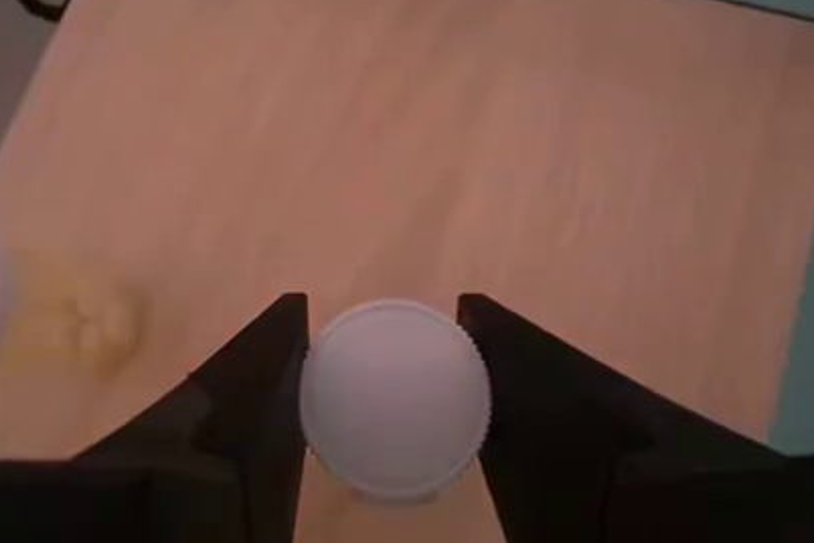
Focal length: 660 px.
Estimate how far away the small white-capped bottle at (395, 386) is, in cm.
8.2
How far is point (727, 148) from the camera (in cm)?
14.5
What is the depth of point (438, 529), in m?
0.135
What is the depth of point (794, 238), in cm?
13.9
